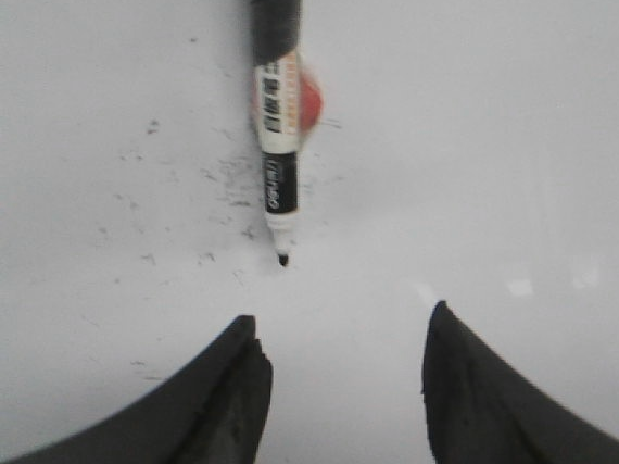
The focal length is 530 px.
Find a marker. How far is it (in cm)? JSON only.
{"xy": [276, 13], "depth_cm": 18.9}
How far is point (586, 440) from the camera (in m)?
0.073
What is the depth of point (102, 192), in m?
0.245
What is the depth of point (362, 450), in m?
0.335
